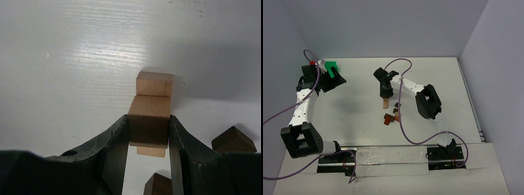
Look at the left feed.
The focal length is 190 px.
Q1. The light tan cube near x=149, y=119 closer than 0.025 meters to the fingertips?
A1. Yes

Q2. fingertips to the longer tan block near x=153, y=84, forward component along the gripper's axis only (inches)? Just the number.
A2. 0.9

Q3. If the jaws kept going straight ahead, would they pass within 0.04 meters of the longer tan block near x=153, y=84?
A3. Yes

